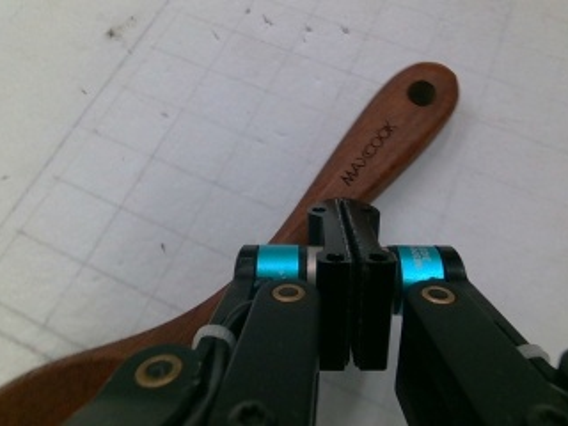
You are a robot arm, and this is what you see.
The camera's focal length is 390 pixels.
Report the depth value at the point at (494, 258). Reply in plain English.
From the lens, the point at (494, 258) is about 4.6 inches away.

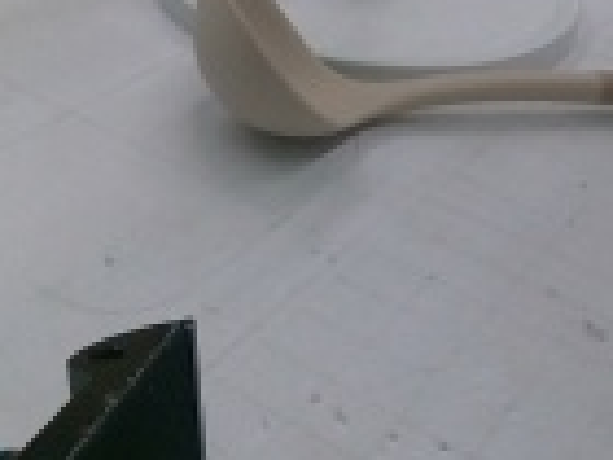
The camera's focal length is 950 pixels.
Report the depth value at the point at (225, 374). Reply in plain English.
From the lens, the point at (225, 374) is about 10.9 inches away.

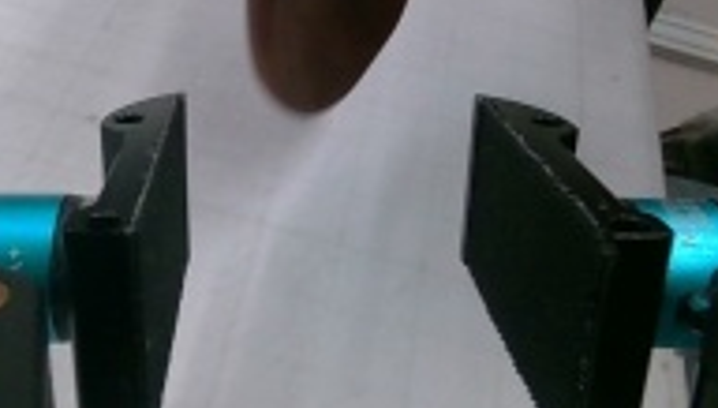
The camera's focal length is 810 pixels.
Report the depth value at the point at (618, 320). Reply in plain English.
From the lens, the point at (618, 320) is about 3.2 inches away.

